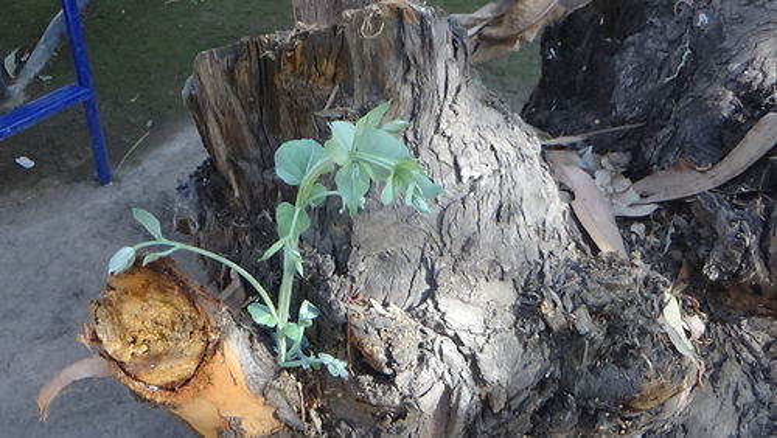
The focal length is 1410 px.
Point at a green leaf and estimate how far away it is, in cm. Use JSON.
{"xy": [351, 185], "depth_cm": 136.2}
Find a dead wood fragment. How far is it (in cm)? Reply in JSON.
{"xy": [588, 202], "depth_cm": 175.2}
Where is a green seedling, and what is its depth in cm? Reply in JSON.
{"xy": [292, 221], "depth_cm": 140.5}
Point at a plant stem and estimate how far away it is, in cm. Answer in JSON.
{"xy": [221, 261], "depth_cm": 149.2}
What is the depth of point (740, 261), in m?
1.638
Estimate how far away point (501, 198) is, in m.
1.638
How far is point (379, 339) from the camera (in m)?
1.510
